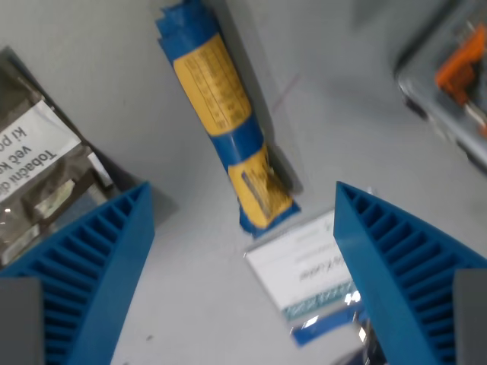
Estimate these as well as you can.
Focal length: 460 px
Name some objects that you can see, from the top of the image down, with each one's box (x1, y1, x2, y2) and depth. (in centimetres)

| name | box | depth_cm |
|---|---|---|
| blue and yellow tube | [156, 0, 300, 237] | 25.5 |
| gray plastic tray | [396, 0, 487, 171] | 27.5 |
| orange plastic object | [435, 24, 485, 106] | 26.8 |
| white and blue packet | [245, 210, 367, 347] | 35.2 |

